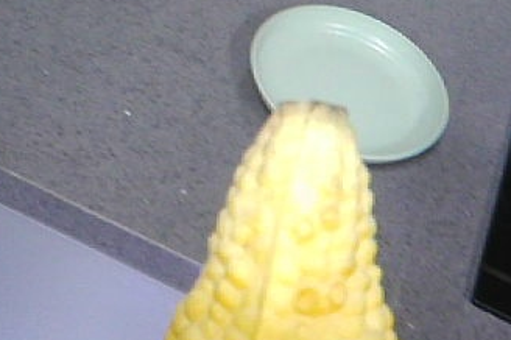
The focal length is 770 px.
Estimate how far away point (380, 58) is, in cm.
76.9
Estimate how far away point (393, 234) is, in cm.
65.2
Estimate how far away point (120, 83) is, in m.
0.66
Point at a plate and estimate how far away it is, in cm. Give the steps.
Pixel: (329, 53)
Endpoints: (261, 27), (442, 130)
Apparent span = sqrt((442 - 261)**2 + (130 - 27)**2) = 208 px
True span ~ 19.4 cm
Distance = focal length * true span / apparent span = 770 * 19.4 / 208 = 71.8 cm
